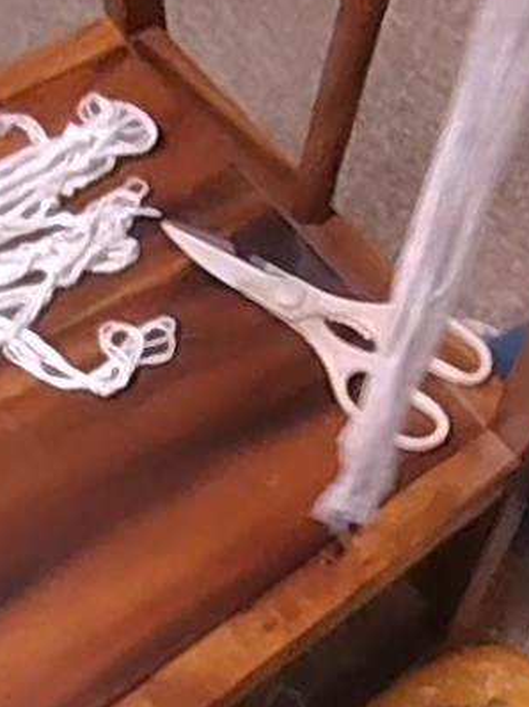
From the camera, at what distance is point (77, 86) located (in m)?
0.75

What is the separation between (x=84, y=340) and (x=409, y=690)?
0.44 m

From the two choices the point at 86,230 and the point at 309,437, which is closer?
the point at 309,437

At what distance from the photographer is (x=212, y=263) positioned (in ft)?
2.22

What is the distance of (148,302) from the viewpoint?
0.67 meters

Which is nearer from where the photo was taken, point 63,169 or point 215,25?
point 63,169

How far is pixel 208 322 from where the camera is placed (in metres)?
0.66

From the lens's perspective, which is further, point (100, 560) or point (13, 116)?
point (13, 116)

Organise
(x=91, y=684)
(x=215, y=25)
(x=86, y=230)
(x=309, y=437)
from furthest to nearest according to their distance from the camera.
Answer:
(x=215, y=25) → (x=86, y=230) → (x=309, y=437) → (x=91, y=684)

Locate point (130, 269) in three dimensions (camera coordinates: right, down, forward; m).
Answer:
(-0.078, -0.050, 0.680)

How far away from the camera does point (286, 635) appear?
57.2 centimetres

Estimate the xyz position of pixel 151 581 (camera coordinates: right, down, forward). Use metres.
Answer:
(-0.057, 0.117, 0.587)

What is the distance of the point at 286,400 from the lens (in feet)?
2.09

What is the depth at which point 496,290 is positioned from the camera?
120.3 centimetres

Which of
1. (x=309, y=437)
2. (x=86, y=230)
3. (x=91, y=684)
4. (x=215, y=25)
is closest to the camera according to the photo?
(x=91, y=684)

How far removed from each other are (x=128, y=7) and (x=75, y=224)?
16.6 cm

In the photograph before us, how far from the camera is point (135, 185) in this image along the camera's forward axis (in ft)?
2.30

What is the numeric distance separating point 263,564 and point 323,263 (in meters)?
0.20

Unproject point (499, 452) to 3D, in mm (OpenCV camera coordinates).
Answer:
(131, 55, 623)

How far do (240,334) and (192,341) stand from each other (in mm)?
28

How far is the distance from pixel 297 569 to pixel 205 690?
7.6cm

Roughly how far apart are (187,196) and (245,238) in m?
0.05

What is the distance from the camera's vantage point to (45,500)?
2.020 ft
